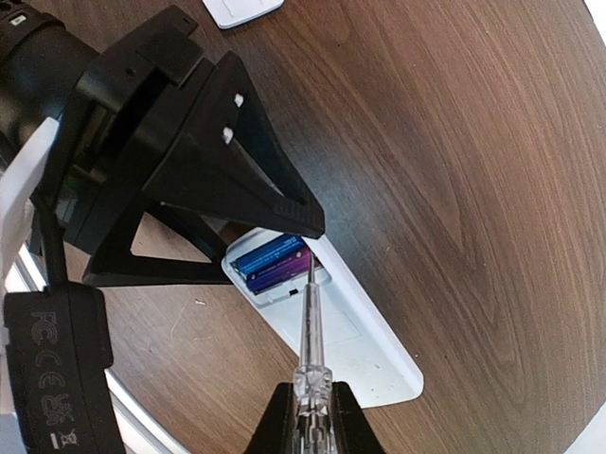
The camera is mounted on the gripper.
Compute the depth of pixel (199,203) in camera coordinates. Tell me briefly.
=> That's 8.6 cm.
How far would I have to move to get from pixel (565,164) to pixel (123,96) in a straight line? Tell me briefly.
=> 37.2 cm or so.
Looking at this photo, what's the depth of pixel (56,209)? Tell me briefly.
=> It's roughly 8.1 cm from the lens.
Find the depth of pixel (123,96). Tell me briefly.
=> About 6.0 cm from the camera.
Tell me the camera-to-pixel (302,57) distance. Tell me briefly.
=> It's 19.6 cm away.
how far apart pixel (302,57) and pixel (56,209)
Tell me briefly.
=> It comes to 17.6 cm.
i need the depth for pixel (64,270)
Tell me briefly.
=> 7.0 cm.
